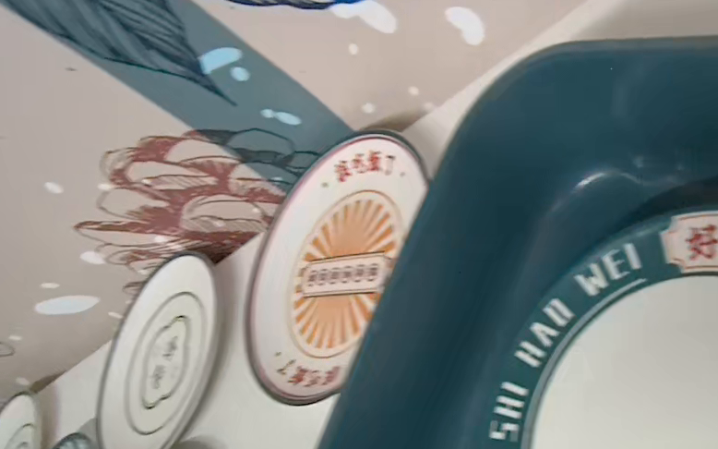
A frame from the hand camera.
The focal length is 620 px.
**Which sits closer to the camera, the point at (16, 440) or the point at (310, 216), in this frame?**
It looks like the point at (310, 216) is nearer.

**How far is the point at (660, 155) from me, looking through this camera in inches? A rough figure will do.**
10 inches, roughly.

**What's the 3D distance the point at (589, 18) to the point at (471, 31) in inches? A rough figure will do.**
3 inches or so.

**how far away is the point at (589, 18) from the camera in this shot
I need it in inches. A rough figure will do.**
The point at (589, 18) sits about 14 inches away.

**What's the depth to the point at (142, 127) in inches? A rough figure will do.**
It's roughly 20 inches from the lens.

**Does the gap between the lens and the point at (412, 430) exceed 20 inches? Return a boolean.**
False

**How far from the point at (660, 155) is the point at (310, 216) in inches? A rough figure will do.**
~11 inches

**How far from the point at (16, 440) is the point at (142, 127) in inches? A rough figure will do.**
I'd say 17 inches.

